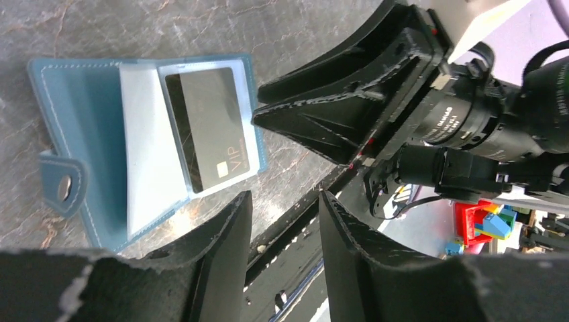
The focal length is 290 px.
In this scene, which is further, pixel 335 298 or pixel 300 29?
pixel 300 29

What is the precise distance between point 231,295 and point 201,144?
143 mm

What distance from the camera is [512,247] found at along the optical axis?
119.2 cm

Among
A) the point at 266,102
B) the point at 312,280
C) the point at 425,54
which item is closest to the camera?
the point at 425,54

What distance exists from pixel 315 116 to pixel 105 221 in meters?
0.148

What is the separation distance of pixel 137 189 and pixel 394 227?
438mm

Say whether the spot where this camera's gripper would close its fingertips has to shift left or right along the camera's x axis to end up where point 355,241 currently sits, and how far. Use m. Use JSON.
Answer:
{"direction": "right", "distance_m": 0.021}

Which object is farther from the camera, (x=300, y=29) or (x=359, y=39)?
(x=300, y=29)

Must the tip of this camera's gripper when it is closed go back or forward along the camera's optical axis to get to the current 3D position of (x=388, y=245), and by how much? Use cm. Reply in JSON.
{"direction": "back", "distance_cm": 6.8}

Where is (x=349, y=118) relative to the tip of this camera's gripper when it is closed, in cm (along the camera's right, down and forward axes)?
(4.4, -4.9, 5.3)

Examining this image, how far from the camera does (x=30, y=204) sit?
15.8 centimetres

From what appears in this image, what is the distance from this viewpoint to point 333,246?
0.097 meters

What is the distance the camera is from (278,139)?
285 mm

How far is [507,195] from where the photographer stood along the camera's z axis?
0.352m

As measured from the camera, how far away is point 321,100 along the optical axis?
19.4 cm

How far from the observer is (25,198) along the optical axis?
15.6cm

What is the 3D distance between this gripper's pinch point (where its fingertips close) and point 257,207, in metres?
0.133

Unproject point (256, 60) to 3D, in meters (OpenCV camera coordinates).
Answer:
(-0.029, -0.090, 0.256)

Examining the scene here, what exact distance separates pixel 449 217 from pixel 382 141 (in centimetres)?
65.3

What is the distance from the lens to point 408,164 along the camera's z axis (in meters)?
0.437

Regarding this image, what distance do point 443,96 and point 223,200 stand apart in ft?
0.594

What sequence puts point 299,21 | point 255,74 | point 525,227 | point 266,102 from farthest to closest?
point 525,227 > point 299,21 > point 255,74 > point 266,102

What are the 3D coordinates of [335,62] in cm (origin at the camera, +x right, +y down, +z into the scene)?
(3.2, -7.0, 20.3)

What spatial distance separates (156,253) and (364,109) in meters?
0.159

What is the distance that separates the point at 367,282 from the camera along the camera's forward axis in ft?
0.186

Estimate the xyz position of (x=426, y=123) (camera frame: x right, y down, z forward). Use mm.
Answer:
(89, -26, 188)

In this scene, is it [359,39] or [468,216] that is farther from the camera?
[468,216]
